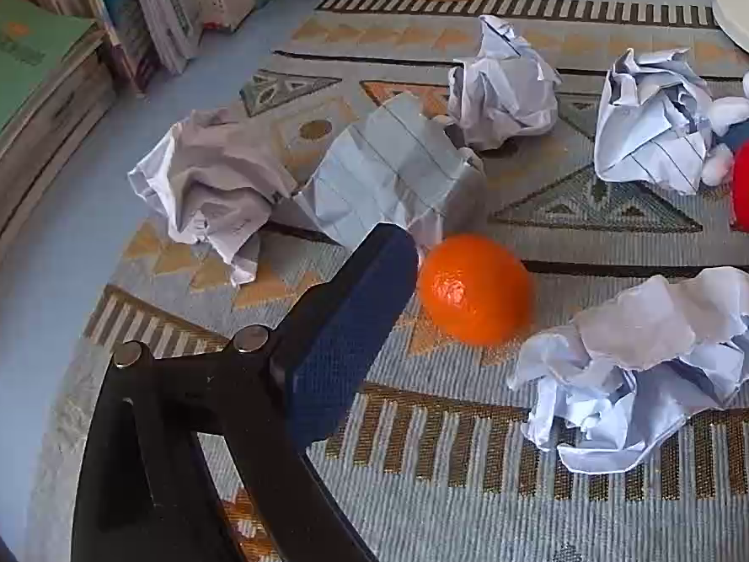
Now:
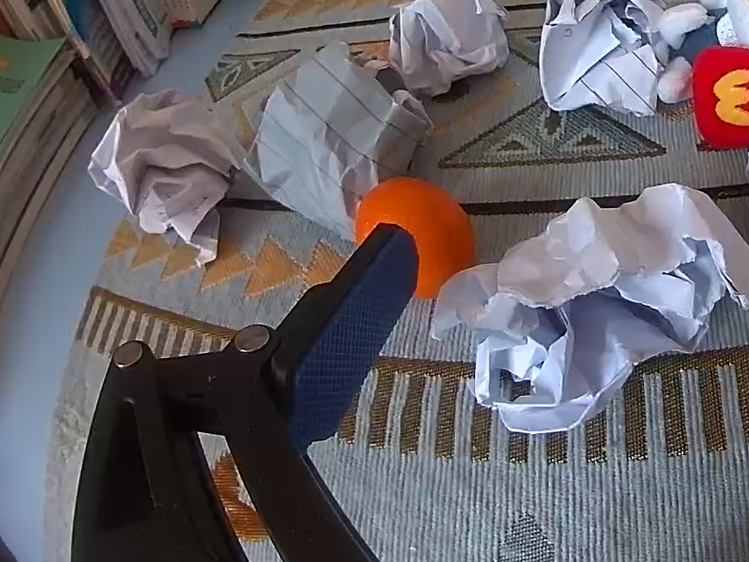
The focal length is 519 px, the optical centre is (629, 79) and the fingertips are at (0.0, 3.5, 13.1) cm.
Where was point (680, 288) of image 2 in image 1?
[732, 357]
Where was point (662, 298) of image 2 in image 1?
[716, 364]
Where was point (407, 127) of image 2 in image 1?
[474, 186]
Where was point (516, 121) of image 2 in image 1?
[564, 186]
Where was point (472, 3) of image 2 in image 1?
[533, 69]
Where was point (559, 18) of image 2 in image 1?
[621, 98]
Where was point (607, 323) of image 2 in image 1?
[661, 382]
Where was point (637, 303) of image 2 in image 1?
[691, 366]
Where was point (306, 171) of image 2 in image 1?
[367, 214]
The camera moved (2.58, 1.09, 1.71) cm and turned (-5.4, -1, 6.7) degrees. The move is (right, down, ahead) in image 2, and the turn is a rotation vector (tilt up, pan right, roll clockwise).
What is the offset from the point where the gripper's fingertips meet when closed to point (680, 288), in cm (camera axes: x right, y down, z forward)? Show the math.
Match in image 1: (732, 357)
Lens distortion: too large to triangulate
Depth by eye ~ 11.2 cm
Right of the camera ~ 1.2 cm
Down from the camera ~ 4.8 cm
From the fingertips = (right, down, depth) - fingertips = (1.2, 4.8, 11.2) - (0.0, 3.5, 13.1) = (1.2, 1.3, -1.9) cm
Would the fingertips close on that exact spot? yes
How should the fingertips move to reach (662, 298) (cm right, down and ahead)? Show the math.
Match in image 1: (716, 364)
Lens distortion: too large to triangulate
Depth by eye ~ 11.2 cm
Right of the camera ~ 0.8 cm
Down from the camera ~ 5.1 cm
From the fingertips = (right, down, depth) - fingertips = (0.8, 5.1, 11.2) - (0.0, 3.5, 13.1) = (0.8, 1.6, -1.9) cm
Would the fingertips close on that exact spot? maybe
